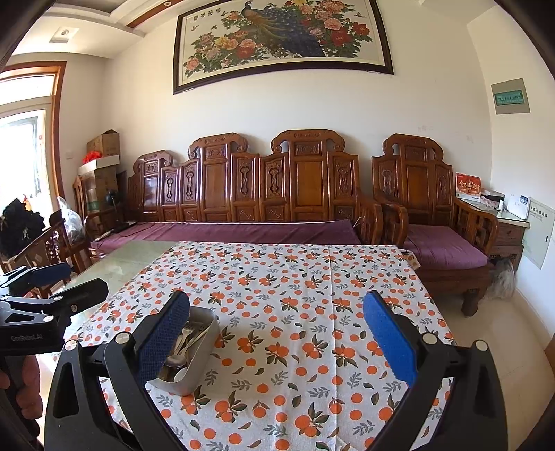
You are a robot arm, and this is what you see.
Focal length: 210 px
1. Estimate the distance that separates the surface at (163,150) and the surface at (443,121). Report lengths in inches.
95.5 inches
2. What is the depth value of the surface at (443,121) (inches)?
44.1 inches
3. Find the distance between the surface at (256,327) and the camera. Report lengths in inches.
18.4 inches
